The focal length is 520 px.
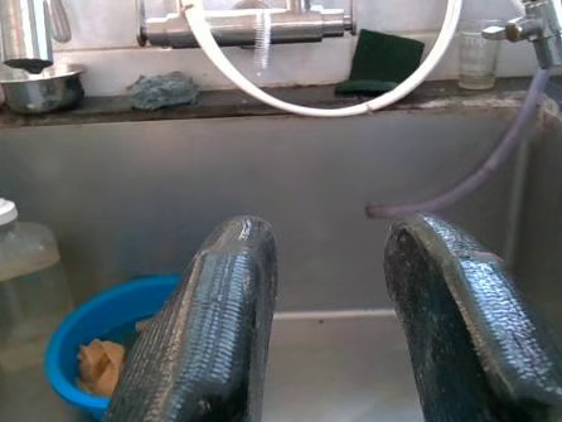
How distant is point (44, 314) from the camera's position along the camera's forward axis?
1.650 ft

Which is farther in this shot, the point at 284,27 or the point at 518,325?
the point at 284,27

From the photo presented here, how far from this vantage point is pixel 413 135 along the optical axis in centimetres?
44.5

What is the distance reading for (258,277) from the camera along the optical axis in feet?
0.25

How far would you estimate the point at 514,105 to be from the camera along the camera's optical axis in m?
0.43

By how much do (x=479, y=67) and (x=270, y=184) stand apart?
0.717 ft

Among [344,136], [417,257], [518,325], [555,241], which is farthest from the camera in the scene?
[344,136]

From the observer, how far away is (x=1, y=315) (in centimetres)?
48.6

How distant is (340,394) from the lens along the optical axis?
45.8 centimetres

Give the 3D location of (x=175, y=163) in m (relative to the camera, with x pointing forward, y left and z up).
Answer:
(0.474, 0.098, 0.045)

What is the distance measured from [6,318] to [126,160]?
0.19 meters

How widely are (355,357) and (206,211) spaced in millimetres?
204

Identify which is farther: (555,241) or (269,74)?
(269,74)

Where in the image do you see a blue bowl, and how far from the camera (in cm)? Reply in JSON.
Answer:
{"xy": [98, 339], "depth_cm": 49.3}

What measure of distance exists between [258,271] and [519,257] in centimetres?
45.1

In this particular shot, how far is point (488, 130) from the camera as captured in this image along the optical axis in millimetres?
439

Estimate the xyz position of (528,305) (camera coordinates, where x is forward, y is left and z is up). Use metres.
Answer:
(0.065, -0.032, -0.012)

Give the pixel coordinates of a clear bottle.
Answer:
(9, 289)

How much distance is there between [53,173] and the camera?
19.20 inches
